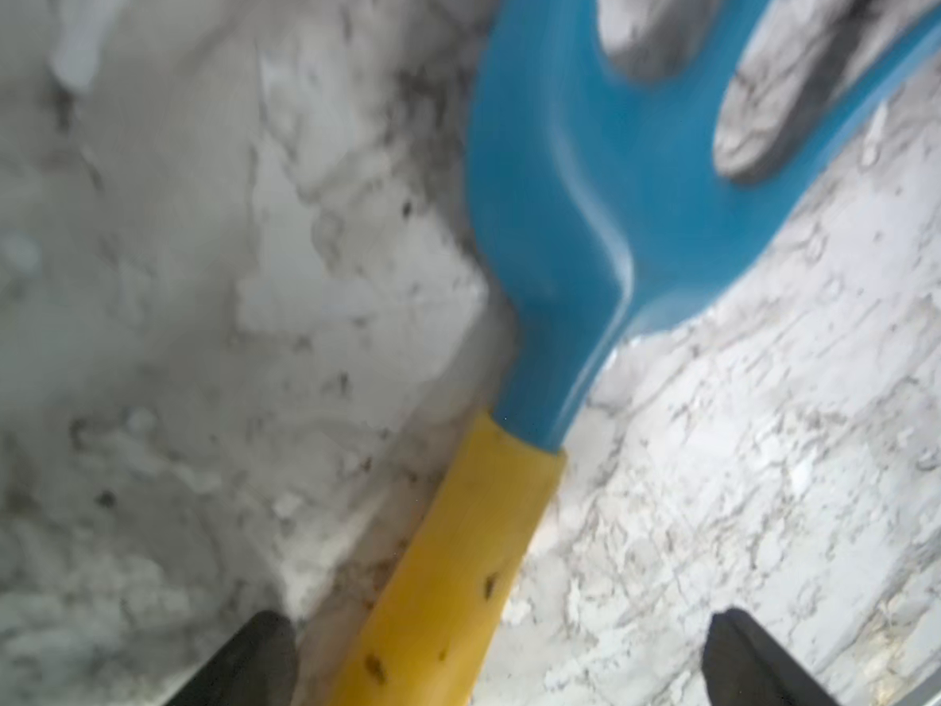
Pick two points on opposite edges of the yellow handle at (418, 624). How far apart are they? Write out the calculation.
Physical size ≈ 1.9 cm
Edges: (376, 604), (484, 656)
Apparent size = √((484 − 376)² + (656 − 604)²) = 120 px
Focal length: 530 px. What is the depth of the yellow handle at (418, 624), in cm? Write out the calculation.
Distance from the camera = focal length × physical size ÷ apparent size = 530 × 1.9 ÷ 120 = 8.4 cm
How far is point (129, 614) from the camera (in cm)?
8.4
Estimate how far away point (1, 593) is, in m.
0.08
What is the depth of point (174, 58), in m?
0.06
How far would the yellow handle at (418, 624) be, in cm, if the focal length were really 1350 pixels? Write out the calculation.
Distance from the camera = focal length × physical size ÷ apparent size = 1350 × 1.9 ÷ 120 = 21.4 cm
